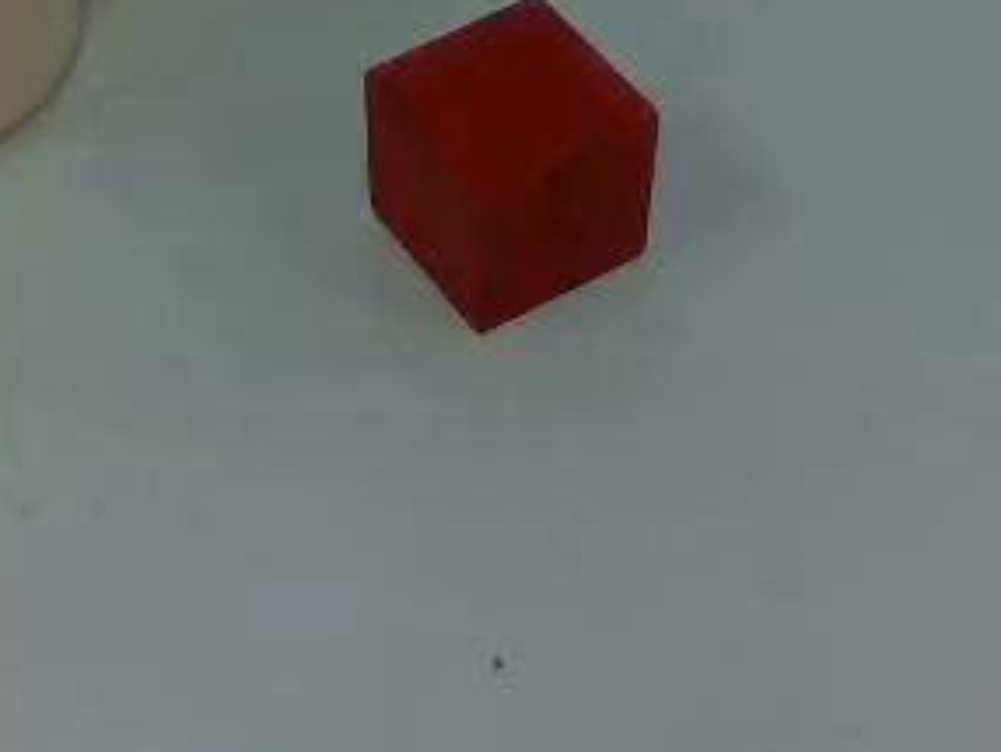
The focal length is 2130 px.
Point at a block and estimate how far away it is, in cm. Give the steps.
Position in the image: (512, 155)
Opposite edges: (449, 31), (578, 288)
Size in the image = √((578 − 449)² + (288 − 31)²) = 288 px
Physical size ≈ 6.7 cm
Distance from the camera = focal length × physical size ÷ size in the image = 2130 × 6.7 ÷ 288 = 49.6 cm
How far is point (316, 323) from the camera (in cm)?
50.3
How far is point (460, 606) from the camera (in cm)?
44.7
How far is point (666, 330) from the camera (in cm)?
49.8
